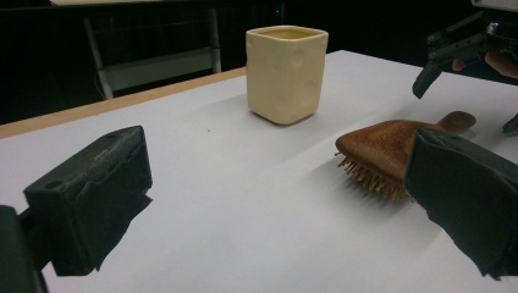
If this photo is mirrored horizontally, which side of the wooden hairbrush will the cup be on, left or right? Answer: Right
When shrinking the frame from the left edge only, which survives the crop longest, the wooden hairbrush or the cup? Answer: The wooden hairbrush
